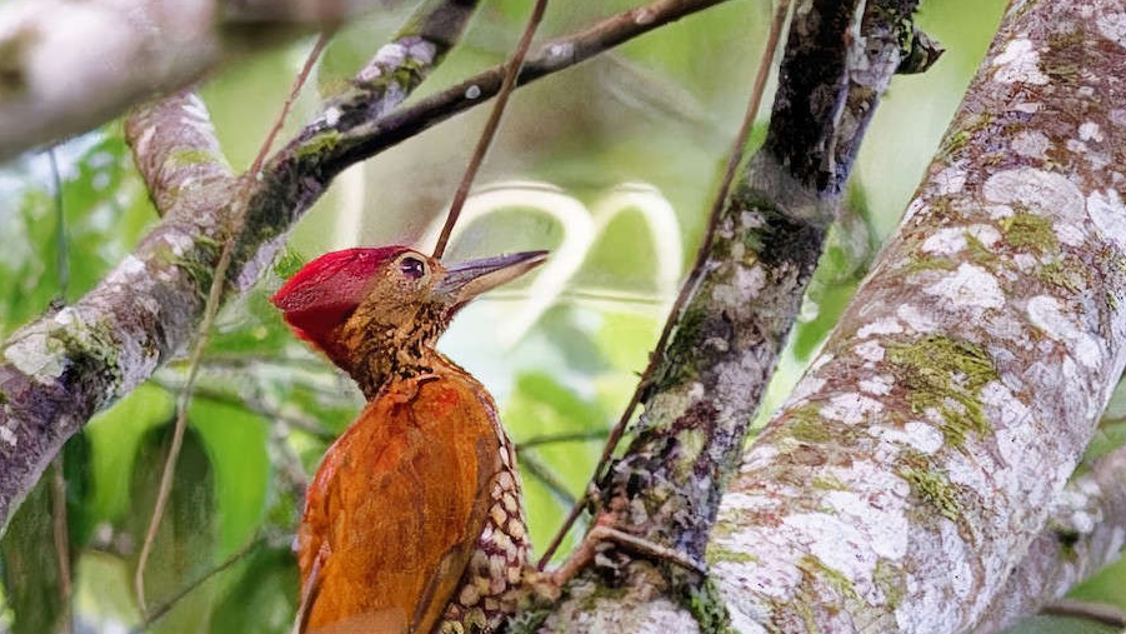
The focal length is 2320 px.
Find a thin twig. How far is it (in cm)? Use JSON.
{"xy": [210, 319], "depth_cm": 70.5}
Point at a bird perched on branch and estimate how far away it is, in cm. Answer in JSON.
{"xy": [393, 540], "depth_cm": 70.4}
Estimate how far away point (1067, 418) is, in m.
0.747
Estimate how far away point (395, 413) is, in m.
0.737
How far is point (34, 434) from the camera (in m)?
0.759
